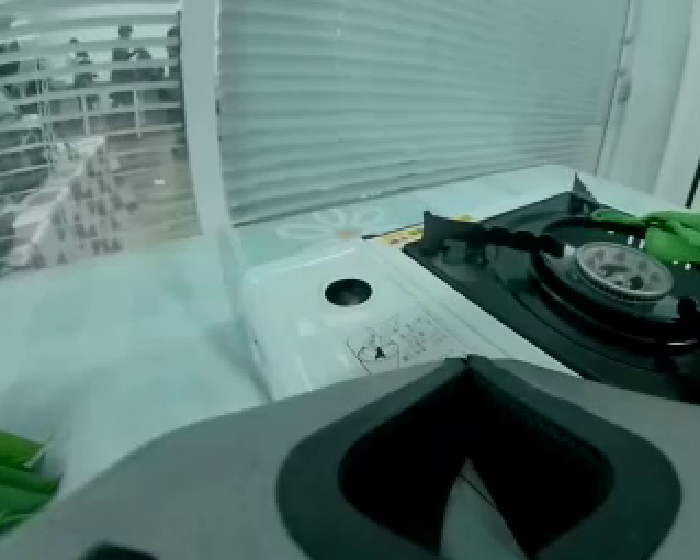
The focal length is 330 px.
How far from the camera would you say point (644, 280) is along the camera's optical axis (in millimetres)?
162

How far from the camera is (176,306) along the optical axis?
29.3cm

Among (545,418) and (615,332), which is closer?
(545,418)

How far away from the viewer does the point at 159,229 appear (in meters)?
0.377

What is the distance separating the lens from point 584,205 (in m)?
0.241

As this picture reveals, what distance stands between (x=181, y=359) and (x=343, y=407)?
0.648 ft

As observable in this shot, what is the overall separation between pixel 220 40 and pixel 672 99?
6.606 feet

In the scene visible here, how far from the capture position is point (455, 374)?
0.102 meters

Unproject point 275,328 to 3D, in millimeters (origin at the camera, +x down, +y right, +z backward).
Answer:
(22, -34, -159)

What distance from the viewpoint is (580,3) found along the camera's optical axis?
1.506 feet

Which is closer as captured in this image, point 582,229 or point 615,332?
point 615,332

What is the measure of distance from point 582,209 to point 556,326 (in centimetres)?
16.5

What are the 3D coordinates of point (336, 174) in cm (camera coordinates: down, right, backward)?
(-14.9, -2.3, -46.9)

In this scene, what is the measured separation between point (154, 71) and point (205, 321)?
252 millimetres

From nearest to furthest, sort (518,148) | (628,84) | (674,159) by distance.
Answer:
(518,148) < (628,84) < (674,159)

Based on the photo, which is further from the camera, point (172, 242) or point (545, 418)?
point (172, 242)

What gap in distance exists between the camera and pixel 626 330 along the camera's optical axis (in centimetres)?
12.7

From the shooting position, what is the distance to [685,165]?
1.132 metres

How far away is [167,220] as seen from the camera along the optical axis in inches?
14.84

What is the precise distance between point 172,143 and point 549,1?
0.725 meters

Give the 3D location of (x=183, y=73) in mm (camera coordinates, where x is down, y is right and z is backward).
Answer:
(-194, -182, -296)

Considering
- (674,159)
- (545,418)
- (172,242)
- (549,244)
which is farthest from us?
(674,159)

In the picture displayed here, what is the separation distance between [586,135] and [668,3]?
0.848 metres
